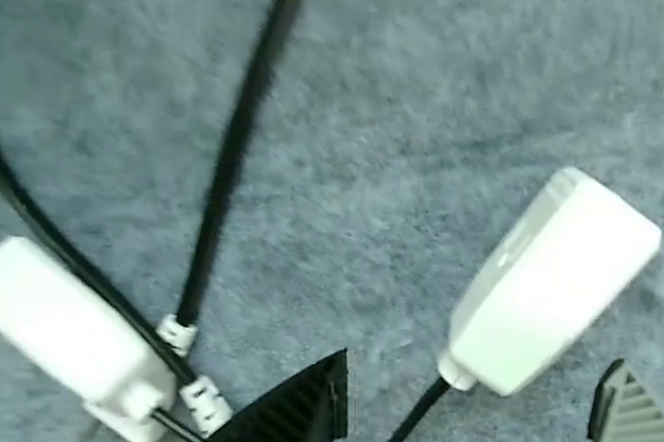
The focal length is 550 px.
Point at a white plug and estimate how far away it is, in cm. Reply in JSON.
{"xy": [551, 287], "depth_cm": 10.8}
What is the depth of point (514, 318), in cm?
11.2
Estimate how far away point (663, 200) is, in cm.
12.8
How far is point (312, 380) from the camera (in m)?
0.119
